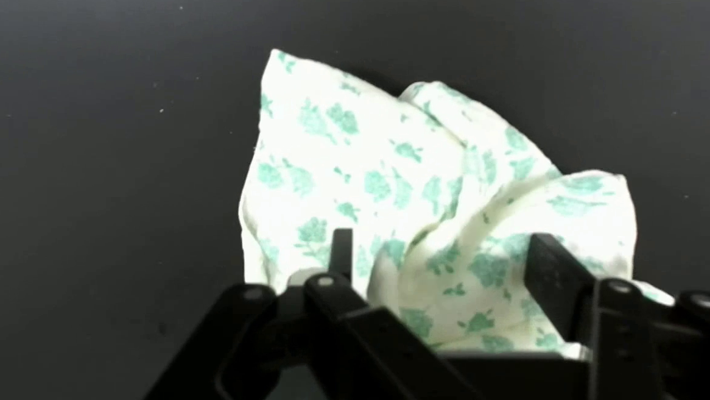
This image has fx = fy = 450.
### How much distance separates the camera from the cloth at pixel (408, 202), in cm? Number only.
17.2

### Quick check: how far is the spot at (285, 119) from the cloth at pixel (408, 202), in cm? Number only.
6.0

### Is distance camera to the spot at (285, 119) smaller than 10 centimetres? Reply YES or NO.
NO

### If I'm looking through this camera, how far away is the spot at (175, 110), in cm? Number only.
23.9

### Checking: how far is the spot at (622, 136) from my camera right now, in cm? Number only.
20.1

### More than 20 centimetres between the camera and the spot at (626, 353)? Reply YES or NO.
NO

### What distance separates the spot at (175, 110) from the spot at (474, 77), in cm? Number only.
15.4

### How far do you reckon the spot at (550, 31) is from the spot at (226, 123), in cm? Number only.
16.1

